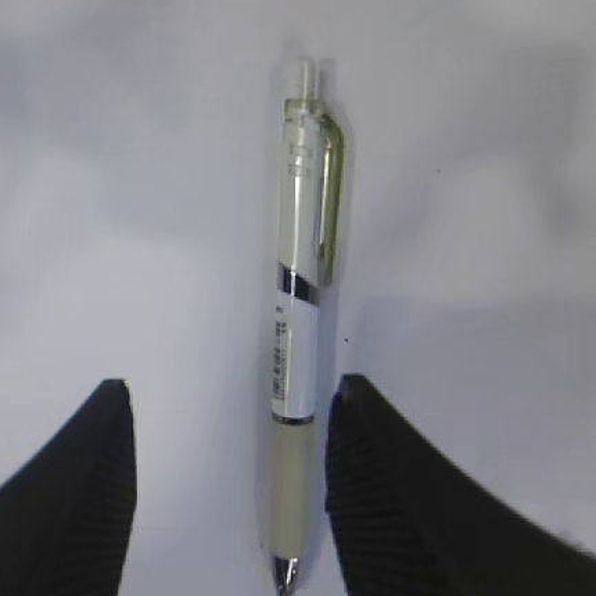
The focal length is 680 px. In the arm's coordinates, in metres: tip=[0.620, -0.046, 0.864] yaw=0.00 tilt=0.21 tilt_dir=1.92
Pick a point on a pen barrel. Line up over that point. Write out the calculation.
Pen barrel: at (291, 440)
Going straight down, the gripper lands at: (241, 288)
Error right in the picture ≈ 0.014 m
Error up in the picture ≈ -0.038 m
Picture right, in the arm's axes = (cos(yaw), sin(yaw)) = (cos(0.00), sin(0.00)) = (1.000, 0.000)
Picture up, in the arm's axes = (-sin(yaw), cos(yaw)) = (0.000, 1.000)
Move = error right · picture right + error up · picture up = 0.014 · (1.000, 0.000) + (-0.038) · (0.000, 1.000) = (0.014, -0.038) m
Goal = tip + move = (0.620, -0.046) + (0.014, -0.038) = (0.634, -0.084) m
Length of the move = √(0.014² + (-0.038)²) = 0.040 m
Already lined up (within 0.02 m)? 0.040 ≥ 0.02, so no
